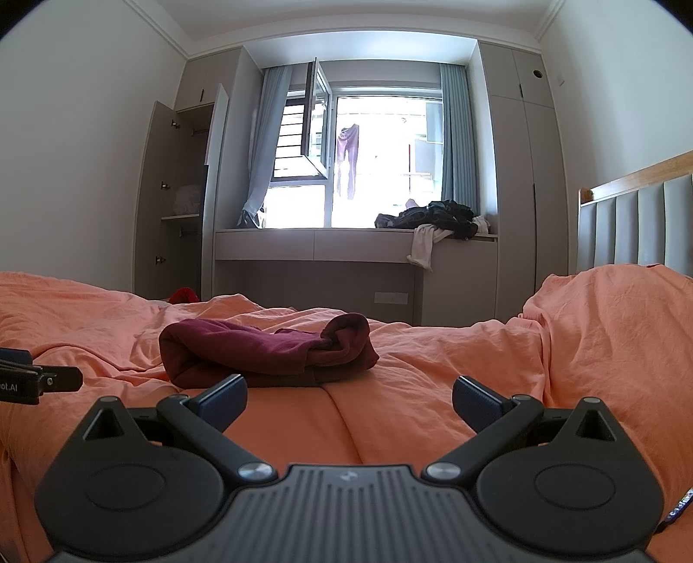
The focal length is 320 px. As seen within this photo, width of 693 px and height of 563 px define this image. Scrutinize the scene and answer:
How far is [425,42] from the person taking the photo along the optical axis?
73.72 inches

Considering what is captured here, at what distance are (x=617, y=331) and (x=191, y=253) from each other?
8.963ft

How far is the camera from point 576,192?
1616 mm

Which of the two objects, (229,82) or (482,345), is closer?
(482,345)

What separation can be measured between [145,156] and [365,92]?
1.874 meters

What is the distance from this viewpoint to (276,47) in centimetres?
193.3

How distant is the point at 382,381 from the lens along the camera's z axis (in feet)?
1.114

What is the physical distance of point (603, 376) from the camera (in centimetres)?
33.2

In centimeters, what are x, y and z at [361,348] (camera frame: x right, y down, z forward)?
(0.9, 4.9, 32.4)

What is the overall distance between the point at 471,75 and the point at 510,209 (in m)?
1.273

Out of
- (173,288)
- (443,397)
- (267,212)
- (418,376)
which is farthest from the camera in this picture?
(267,212)

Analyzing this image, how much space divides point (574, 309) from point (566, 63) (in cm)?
207.5

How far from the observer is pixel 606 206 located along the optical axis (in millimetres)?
1058

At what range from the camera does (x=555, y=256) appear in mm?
1780

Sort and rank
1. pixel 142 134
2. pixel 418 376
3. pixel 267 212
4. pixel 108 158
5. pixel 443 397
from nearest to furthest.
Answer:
pixel 443 397 → pixel 418 376 → pixel 108 158 → pixel 142 134 → pixel 267 212

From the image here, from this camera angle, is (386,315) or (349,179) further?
(349,179)

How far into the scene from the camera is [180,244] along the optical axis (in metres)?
2.265

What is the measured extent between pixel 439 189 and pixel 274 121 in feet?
4.860

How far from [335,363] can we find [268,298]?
2226 millimetres

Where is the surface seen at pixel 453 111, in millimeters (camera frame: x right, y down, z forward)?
(822, -1525, 2195)

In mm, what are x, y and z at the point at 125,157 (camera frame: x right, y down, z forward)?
(-1475, -931, 1568)

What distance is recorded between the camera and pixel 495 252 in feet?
5.977

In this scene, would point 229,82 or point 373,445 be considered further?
point 229,82
